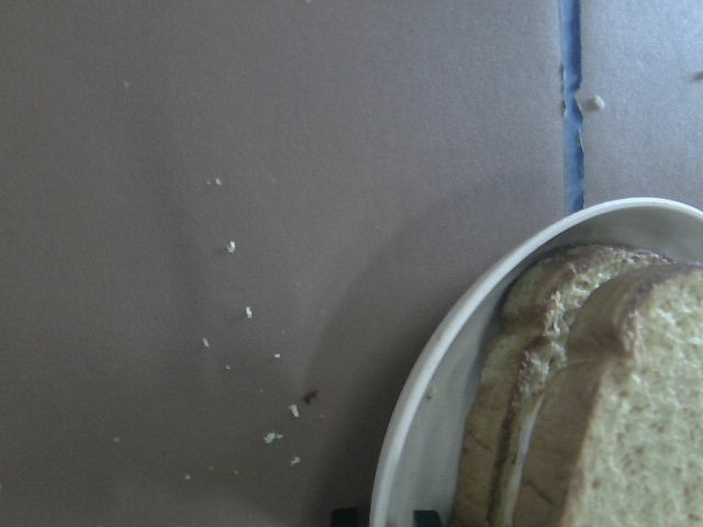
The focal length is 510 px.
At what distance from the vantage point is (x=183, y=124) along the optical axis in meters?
0.138

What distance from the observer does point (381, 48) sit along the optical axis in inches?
6.29

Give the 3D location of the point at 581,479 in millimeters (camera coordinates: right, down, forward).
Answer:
(58, 54, 129)

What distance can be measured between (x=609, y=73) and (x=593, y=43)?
13 mm

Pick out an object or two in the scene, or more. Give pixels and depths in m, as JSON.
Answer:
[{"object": "sandwich", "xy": [593, 405], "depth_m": 0.131}]

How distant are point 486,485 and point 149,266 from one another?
0.386ft

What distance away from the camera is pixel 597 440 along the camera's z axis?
130mm

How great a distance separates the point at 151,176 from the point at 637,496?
15.4cm

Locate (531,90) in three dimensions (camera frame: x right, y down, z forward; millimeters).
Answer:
(65, -63, 184)

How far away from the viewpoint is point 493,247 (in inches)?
7.16

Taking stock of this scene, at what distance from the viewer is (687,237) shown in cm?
18.7

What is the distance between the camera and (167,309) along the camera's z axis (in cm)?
14.0

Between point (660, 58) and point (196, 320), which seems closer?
point (196, 320)

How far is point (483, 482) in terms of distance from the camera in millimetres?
157

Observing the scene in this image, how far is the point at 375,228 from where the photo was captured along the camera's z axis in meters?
0.163

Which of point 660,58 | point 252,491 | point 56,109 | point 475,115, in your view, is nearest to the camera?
point 56,109

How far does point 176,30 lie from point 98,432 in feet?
0.357

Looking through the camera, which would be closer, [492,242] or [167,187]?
[167,187]
